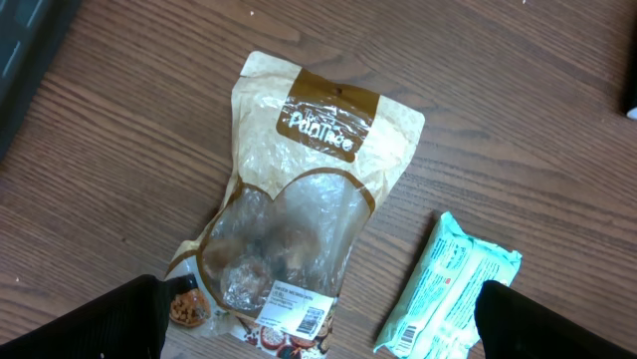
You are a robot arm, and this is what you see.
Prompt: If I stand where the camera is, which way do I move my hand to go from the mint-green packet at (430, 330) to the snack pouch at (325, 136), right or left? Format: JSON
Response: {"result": "left"}

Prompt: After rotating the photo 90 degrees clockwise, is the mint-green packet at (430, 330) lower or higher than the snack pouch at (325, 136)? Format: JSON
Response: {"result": "lower"}

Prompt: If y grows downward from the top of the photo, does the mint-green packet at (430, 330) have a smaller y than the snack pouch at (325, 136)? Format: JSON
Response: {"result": "no"}

